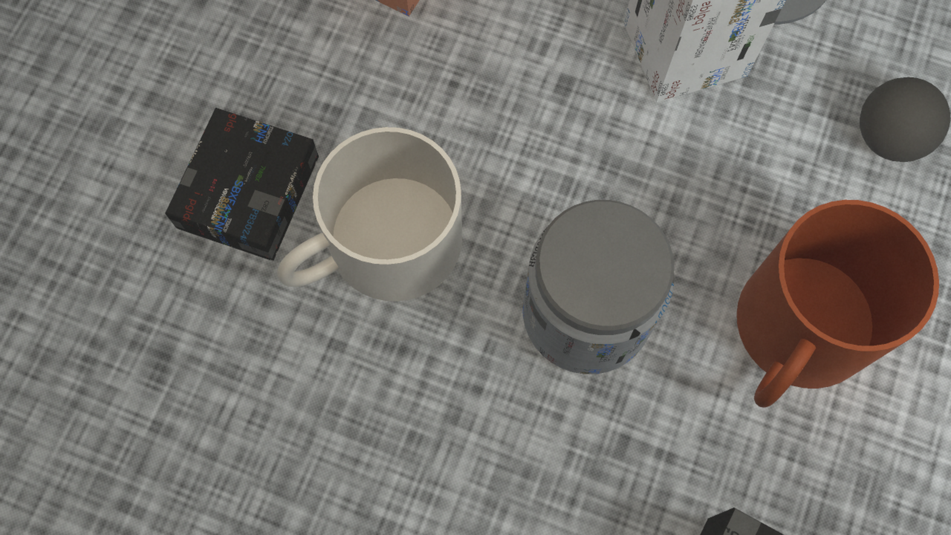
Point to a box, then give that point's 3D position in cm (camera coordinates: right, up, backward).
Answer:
(243,183), at (-15.3, 5.5, -68.6)

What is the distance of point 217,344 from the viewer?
682mm

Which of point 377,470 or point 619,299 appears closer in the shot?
point 619,299

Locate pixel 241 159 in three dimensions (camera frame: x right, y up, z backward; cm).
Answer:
(-15.5, 7.2, -69.2)

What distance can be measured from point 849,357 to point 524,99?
0.938ft

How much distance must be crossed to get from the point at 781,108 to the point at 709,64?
71mm

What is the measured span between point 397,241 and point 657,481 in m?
0.230

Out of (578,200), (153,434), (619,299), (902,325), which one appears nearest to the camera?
(619,299)

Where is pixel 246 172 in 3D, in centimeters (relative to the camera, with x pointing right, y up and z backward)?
(-15.1, 6.3, -68.9)

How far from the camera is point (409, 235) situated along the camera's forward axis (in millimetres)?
702

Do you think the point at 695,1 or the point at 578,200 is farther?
the point at 578,200

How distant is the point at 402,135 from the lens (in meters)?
0.650

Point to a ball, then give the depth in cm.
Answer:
[905,119], 67.7 cm

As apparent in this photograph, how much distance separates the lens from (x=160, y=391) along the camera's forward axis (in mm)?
672

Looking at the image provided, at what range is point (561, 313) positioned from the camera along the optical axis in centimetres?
58.4

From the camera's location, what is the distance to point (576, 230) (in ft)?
1.958

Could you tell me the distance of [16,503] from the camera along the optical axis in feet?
2.130

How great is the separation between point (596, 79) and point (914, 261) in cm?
25.2

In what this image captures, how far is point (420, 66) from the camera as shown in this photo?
74.7 centimetres
